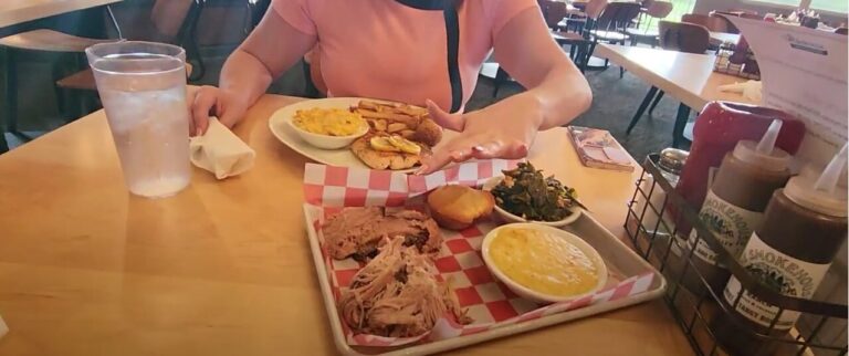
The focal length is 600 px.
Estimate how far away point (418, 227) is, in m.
0.62
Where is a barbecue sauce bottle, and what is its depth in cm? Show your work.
Position in the image: (736, 203)
Edges: (694, 292), (778, 119)
Span in the image = √((778 - 694)² + (292 - 119)²) = 192 px
Physical span ≈ 16.2 cm
Distance = focal length × physical span / span in the image = 600 × 16.2 / 192 = 50.6 cm
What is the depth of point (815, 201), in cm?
43.6
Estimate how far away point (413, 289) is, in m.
0.51
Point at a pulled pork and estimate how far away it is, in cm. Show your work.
Position in the image: (398, 295)
Edges: (341, 299), (452, 293)
Span in the image = √((452 - 341)² + (299 - 293)²) = 111 px
Physical span ≈ 9.4 cm
Distance = focal length × physical span / span in the image = 600 × 9.4 / 111 = 50.8 cm
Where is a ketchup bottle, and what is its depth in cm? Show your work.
Position in the image: (711, 155)
Edges: (669, 263), (755, 106)
Span in the image = √((755 - 669)² + (263 - 106)²) = 179 px
Physical span ≈ 16.6 cm
Distance = focal length × physical span / span in the image = 600 × 16.6 / 179 = 55.6 cm
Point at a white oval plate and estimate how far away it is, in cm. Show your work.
Position in the image: (320, 153)
Edges: (269, 126), (457, 135)
Span in the image = √((457 - 269)² + (135 - 126)²) = 188 px
Physical span ≈ 26.1 cm
Distance = focal length × physical span / span in the image = 600 × 26.1 / 188 = 83.3 cm
